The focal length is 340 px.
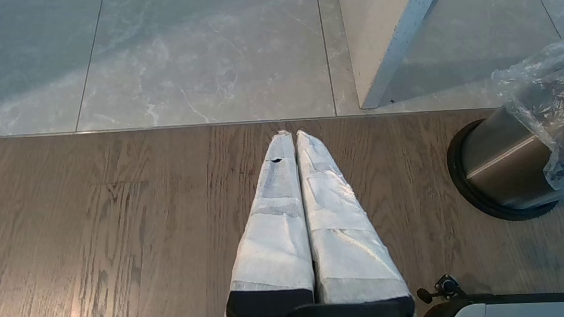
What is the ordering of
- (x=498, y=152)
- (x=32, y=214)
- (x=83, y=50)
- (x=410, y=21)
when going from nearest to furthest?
(x=410, y=21) → (x=498, y=152) → (x=32, y=214) → (x=83, y=50)

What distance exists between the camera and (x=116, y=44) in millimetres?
888

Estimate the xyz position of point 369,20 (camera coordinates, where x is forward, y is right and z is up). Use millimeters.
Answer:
(707, 179, 285)

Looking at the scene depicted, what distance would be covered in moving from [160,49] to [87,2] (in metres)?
0.302

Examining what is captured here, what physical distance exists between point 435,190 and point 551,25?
1.973 feet

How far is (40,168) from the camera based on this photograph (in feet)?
2.398

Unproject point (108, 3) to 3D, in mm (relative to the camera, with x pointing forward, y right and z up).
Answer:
(951, -502, 448)

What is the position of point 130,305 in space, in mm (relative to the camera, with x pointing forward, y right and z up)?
(628, -289, -281)

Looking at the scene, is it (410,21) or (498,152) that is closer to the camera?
(410,21)

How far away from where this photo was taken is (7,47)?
87.5 centimetres

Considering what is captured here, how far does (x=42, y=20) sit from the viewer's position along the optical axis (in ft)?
3.015

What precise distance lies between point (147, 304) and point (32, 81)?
0.644 meters

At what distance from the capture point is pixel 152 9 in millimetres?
947

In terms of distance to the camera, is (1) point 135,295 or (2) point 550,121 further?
(1) point 135,295

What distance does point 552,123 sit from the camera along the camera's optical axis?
48.5 cm

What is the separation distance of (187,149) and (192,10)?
0.441 metres

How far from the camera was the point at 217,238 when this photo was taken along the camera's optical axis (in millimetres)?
683

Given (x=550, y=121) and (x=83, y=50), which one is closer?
(x=550, y=121)

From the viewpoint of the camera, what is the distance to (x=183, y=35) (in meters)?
0.908

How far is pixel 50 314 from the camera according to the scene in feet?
2.035

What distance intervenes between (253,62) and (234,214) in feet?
1.315

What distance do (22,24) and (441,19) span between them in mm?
1163

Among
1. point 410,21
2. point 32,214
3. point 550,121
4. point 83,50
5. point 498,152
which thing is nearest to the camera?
point 550,121
